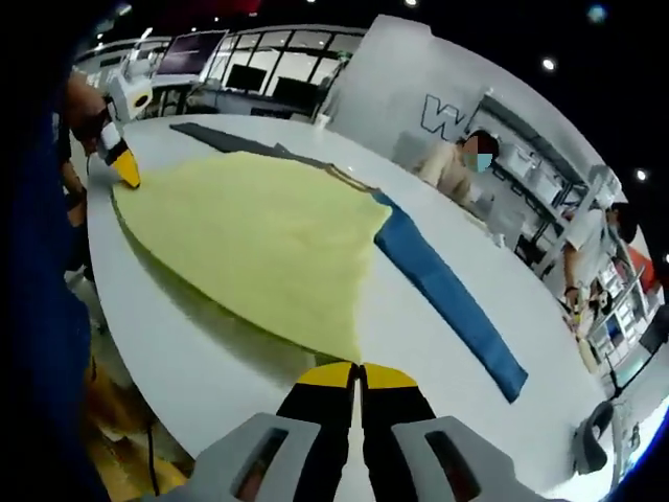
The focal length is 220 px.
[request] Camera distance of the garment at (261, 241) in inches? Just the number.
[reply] 8.0
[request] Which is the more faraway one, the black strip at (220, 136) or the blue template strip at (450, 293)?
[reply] black strip
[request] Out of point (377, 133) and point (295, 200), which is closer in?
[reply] point (295, 200)
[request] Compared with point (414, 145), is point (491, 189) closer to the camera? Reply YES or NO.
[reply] NO
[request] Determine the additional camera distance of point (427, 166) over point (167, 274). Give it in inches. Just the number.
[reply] 40.7
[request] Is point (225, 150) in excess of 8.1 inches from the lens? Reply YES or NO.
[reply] YES
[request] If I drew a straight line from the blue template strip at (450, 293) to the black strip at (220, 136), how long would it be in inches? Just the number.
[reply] 22.6
